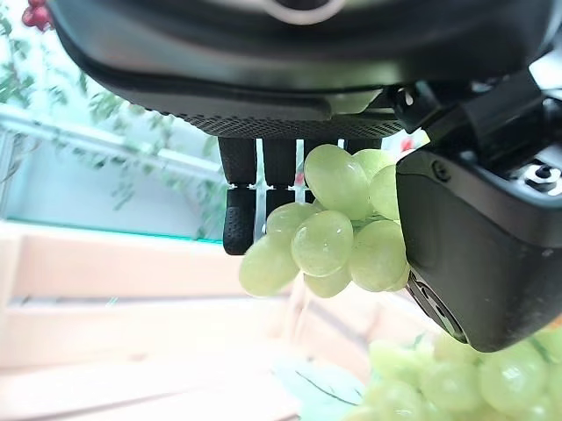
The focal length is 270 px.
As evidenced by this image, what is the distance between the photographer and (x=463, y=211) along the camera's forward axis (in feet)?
0.211

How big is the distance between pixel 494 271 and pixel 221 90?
75 millimetres

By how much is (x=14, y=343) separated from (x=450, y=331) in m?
0.327

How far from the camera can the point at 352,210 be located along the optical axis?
10.6cm

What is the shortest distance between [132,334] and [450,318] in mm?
314

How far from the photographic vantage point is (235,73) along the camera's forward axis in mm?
55

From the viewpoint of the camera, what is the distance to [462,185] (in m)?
0.062

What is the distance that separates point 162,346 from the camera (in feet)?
1.003

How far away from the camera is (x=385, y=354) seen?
0.148m

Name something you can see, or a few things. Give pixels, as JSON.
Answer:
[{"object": "green grapes", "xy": [339, 232]}]

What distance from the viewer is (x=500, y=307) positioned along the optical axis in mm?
67

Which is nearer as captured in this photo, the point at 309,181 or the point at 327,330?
the point at 309,181

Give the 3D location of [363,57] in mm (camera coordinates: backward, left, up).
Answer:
(-51, -13, 30)

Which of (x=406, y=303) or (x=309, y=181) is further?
(x=406, y=303)

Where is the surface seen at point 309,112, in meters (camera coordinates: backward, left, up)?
(-0.063, -0.004, 0.025)

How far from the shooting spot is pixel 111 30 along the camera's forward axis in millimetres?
51

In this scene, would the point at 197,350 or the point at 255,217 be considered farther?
the point at 197,350

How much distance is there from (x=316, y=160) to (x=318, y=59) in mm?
53
